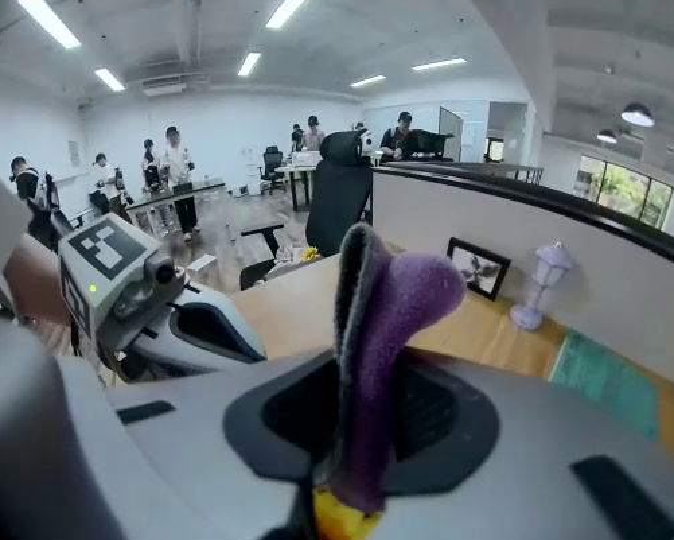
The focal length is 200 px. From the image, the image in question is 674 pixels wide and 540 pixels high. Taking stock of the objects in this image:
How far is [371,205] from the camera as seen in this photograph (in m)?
0.680

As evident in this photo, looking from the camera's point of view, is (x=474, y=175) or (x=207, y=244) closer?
(x=474, y=175)

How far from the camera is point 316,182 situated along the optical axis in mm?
1077

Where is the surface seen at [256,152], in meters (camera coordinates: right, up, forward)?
(-2.164, 2.938, 4.588)

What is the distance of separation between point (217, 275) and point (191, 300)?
2067 millimetres

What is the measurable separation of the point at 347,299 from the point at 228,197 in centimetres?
552.9

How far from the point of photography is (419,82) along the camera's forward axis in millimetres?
3498

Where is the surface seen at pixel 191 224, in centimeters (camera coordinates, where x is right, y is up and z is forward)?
(-217.7, 61.5, 268.3)

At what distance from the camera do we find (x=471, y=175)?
0.419 metres

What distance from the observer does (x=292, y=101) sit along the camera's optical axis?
441.7 centimetres

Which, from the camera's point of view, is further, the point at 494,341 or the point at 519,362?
the point at 494,341

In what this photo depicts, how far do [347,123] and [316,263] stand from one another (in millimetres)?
6122

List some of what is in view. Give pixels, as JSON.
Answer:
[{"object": "yellow flower", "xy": [337, 524]}]

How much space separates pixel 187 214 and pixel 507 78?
6.308m

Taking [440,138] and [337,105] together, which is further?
[337,105]

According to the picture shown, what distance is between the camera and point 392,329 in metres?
0.085

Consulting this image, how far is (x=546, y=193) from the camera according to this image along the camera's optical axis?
282 mm

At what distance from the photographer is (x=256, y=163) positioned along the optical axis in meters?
4.705
